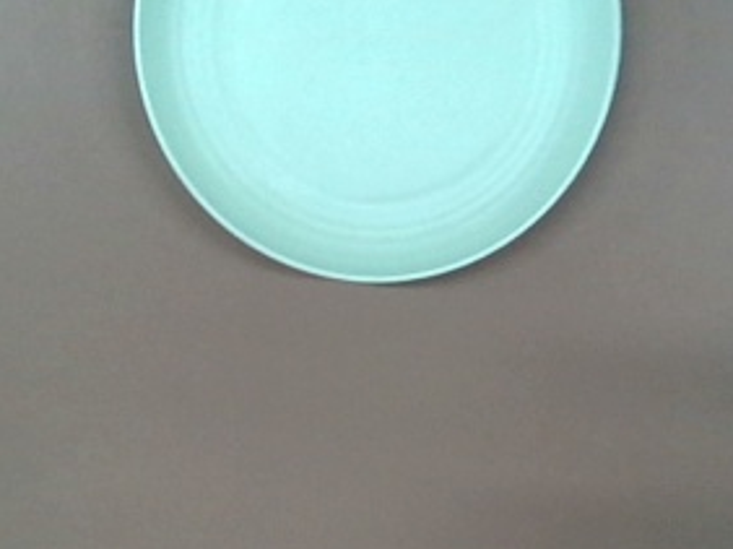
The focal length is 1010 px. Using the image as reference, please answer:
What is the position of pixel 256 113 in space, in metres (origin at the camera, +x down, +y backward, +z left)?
(-0.078, -0.507, 0.054)

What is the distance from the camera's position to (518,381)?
526 millimetres

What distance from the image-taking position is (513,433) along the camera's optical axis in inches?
20.85

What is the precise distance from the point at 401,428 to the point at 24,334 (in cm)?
20.5

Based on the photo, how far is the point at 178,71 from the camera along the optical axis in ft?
1.639

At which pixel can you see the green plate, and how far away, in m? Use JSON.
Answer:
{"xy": [380, 27], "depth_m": 0.502}

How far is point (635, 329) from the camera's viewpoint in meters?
0.520

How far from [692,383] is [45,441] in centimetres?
34.7

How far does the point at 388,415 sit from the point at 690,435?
0.161 m

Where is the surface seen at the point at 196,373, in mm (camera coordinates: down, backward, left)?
(53, -531, 90)

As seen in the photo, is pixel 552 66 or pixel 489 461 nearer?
pixel 552 66

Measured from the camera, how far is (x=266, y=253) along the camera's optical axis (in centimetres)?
50.3

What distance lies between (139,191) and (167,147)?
3.7cm

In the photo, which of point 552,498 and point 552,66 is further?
point 552,498

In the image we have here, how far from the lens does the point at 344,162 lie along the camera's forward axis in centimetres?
51.0

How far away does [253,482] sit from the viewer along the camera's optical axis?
53.9 cm

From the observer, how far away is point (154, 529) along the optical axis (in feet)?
1.786
